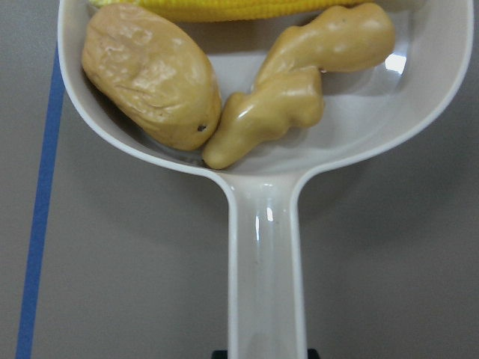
Question: How much is the width of the potato seen at (140,59) in centimeters?
Answer: 4.9

Question: Before I go further, how long is the potato seen at (140,59) in centimeters?
Answer: 8.1

